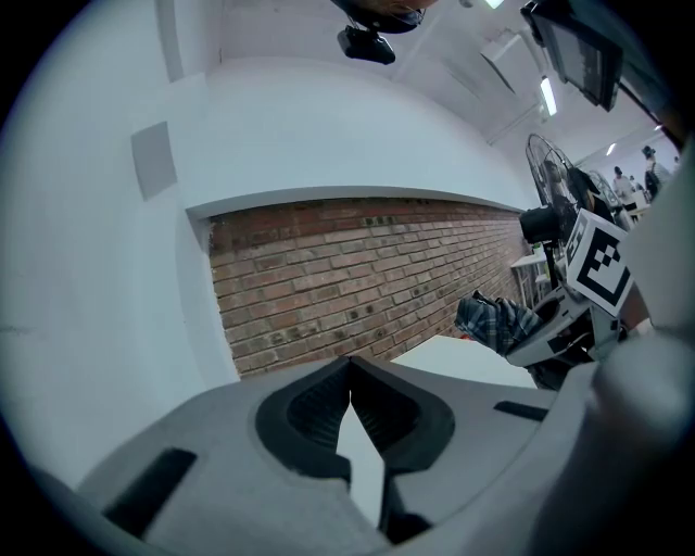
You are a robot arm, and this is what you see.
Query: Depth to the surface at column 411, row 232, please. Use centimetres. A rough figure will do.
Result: 89
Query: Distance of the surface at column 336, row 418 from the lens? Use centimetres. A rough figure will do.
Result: 8
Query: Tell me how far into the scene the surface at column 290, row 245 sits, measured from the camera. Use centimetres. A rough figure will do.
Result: 65
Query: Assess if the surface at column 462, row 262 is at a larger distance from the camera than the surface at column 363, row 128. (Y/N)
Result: Y.
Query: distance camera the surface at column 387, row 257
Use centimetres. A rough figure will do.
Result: 80
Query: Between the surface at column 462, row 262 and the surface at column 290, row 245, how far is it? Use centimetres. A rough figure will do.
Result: 110
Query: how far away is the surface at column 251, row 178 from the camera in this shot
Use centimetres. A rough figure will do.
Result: 48
